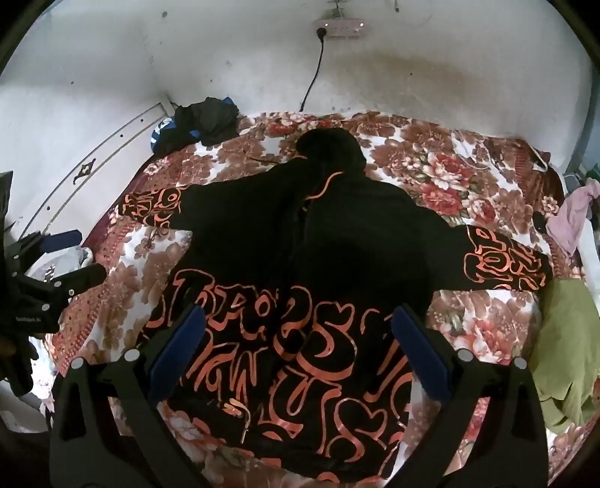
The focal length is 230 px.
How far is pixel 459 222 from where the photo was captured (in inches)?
20.63

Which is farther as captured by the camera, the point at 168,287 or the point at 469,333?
the point at 168,287

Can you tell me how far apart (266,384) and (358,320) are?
0.604ft

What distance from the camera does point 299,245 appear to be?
1.642 feet

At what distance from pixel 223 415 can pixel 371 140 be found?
0.882m

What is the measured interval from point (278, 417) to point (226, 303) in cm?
24.0

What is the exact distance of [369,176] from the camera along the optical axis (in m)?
0.667

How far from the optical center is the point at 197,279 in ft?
1.530

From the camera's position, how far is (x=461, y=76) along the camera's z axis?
51.4cm

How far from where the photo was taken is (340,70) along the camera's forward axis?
686 millimetres

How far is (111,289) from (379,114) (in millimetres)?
1084

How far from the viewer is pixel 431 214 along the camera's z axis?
51.6cm

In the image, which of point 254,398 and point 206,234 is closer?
point 254,398

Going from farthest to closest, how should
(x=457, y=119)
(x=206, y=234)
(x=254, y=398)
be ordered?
(x=457, y=119) → (x=206, y=234) → (x=254, y=398)

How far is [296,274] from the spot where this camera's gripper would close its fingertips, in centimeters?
32.4

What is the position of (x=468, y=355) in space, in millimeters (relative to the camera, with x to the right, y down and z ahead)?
(65, 43, 63)

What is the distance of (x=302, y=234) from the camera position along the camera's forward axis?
20.24 inches

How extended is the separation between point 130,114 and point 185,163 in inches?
18.51

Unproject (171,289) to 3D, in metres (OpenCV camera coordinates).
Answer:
(-0.277, 0.102, 0.441)

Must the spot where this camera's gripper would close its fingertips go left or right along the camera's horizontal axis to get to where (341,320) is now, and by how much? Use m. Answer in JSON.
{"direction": "right", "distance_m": 0.068}

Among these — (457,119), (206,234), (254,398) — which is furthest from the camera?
(457,119)

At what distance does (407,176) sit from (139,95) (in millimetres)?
1284

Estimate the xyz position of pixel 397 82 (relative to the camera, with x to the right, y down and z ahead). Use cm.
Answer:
(36.5, -59.4, 64.8)

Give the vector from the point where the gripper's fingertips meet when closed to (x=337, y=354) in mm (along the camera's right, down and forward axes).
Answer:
(59, 139, 201)

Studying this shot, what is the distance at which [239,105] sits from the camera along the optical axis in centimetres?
92.5

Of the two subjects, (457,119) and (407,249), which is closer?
(407,249)

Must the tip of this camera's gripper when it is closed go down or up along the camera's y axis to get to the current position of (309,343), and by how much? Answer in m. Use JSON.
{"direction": "down", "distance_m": 0.124}
